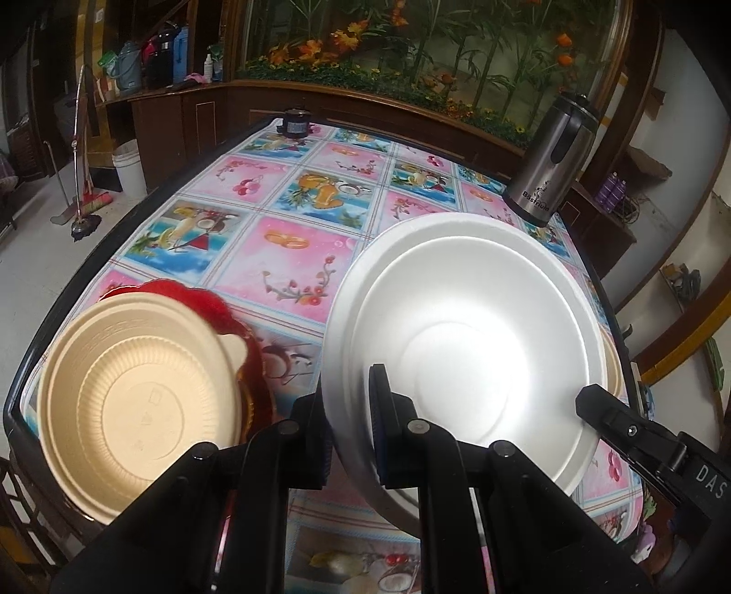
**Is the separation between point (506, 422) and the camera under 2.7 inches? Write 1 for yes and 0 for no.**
0

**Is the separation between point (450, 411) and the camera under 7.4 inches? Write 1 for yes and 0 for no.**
1

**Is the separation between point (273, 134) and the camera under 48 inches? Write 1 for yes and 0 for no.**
1

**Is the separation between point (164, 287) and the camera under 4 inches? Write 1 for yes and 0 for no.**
0

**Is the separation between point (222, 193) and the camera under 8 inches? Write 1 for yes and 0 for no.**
0

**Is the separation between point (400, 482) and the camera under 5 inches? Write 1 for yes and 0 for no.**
1

